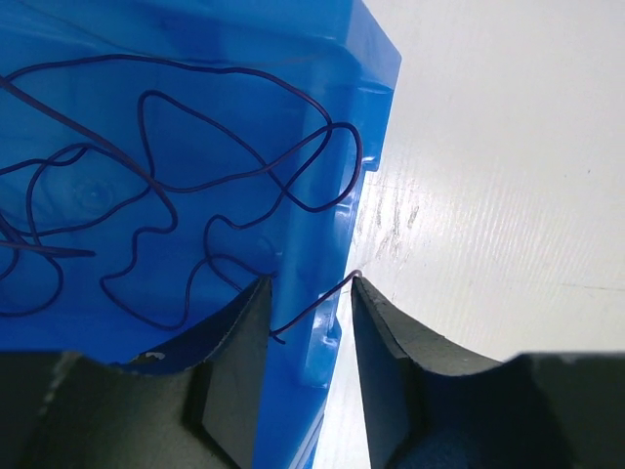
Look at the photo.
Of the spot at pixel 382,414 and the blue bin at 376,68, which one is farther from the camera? The blue bin at 376,68
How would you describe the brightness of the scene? Bright and evenly lit
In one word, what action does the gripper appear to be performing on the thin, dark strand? Grasping
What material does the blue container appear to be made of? Smooth, glossy plastic
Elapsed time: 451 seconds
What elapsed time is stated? The stated elapsed time is 451 seconds.
